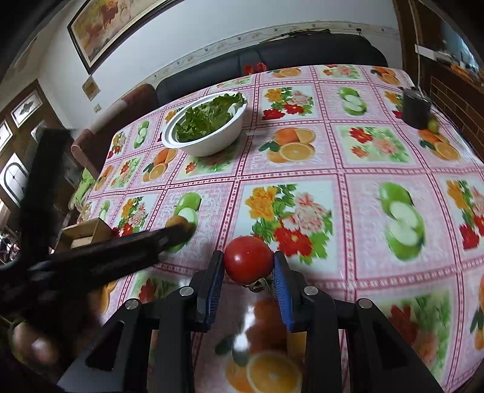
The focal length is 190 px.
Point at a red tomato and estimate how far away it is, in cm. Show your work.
Pixel: (248, 258)
Edges: (225, 269), (270, 248)
Apparent span = √((270 - 225)² + (269 - 248)²) = 50 px
True span ≈ 3.1 cm
Distance = focal length × true span / apparent span = 190 × 3.1 / 50 = 11.8 cm
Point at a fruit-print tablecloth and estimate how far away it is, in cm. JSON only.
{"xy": [348, 157], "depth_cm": 19.6}
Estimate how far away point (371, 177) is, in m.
0.170
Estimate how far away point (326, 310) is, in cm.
6.3
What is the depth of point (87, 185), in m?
1.599
